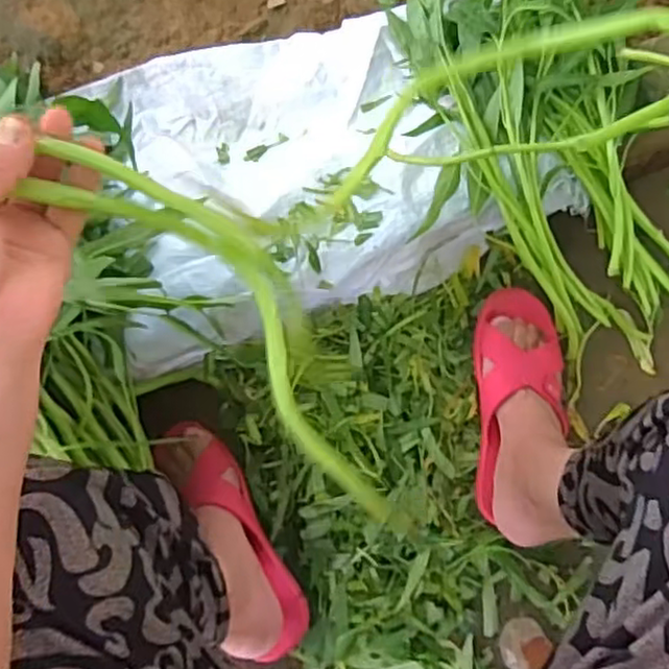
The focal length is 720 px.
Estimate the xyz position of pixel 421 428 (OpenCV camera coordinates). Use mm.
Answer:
(91, 93, 768)

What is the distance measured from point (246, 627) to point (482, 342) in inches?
13.73

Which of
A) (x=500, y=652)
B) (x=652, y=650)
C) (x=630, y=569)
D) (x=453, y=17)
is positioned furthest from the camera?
(x=500, y=652)

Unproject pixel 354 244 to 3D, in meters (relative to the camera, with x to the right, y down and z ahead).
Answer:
(0.019, -0.089, 0.686)

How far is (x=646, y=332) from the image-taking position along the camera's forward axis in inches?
31.07

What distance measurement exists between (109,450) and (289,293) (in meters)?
0.215

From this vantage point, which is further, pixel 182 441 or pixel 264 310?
pixel 182 441

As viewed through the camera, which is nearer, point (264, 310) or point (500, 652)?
point (264, 310)

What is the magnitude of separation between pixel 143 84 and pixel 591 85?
1.626 feet

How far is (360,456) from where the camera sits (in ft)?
2.458

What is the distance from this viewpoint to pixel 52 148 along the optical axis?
1.140 ft

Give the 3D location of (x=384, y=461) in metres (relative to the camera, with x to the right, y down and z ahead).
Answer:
(0.052, 0.124, 0.756)

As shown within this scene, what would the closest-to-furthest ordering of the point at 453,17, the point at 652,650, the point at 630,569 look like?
the point at 652,650
the point at 630,569
the point at 453,17

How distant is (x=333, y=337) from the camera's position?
0.772 m

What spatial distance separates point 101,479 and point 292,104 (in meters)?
0.509

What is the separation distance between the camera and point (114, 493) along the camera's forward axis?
42.2cm

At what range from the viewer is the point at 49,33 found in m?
0.823

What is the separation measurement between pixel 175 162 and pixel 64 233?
0.416 meters

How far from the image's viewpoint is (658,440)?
420 millimetres

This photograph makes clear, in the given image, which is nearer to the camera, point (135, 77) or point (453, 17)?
point (453, 17)

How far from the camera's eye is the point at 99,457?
67.8cm

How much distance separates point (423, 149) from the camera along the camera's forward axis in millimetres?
685

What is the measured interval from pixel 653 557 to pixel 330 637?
0.450 metres
